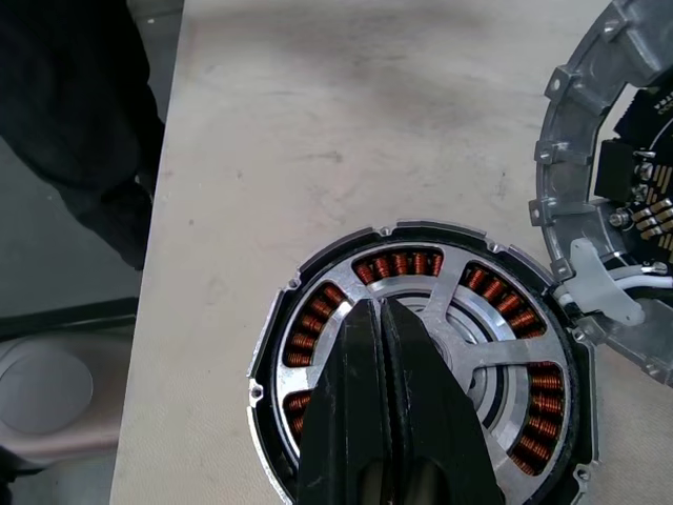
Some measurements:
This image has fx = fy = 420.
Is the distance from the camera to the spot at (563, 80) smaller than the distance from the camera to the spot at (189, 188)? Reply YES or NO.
YES
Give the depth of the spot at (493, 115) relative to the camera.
about 17.8 centimeters
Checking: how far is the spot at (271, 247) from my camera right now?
about 15.5 centimeters
